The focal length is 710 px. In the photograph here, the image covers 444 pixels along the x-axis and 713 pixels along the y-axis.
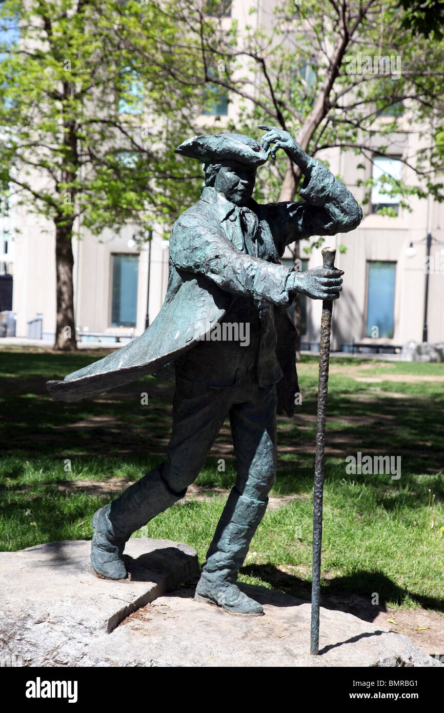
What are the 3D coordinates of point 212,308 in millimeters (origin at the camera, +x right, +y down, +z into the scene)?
(-43, -217, 3201)

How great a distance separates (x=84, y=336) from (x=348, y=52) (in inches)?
613

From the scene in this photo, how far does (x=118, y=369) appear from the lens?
3.20m

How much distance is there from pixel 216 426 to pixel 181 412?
18 centimetres

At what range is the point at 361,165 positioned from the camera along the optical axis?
15758 mm

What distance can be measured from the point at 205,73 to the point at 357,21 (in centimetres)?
269

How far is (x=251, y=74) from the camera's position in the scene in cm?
2330

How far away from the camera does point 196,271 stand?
10.5ft

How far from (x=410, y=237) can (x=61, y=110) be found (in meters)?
14.1

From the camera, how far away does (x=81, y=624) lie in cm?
305

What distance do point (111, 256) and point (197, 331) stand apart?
24881 millimetres

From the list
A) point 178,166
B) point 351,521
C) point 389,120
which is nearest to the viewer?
point 351,521

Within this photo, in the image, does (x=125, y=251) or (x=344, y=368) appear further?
(x=125, y=251)

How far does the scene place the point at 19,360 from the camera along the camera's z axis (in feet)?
56.8

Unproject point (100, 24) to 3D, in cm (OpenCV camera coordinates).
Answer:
(-264, -721, 1548)

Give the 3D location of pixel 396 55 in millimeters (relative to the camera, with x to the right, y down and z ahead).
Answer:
(3042, -5240, 12430)

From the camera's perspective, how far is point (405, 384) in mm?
15172

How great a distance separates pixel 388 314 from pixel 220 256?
25015 mm

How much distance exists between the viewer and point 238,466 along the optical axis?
3564mm

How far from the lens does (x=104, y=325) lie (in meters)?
27.8

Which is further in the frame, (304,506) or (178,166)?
(178,166)

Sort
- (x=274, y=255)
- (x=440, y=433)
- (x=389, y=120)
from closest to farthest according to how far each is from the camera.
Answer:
(x=274, y=255), (x=440, y=433), (x=389, y=120)
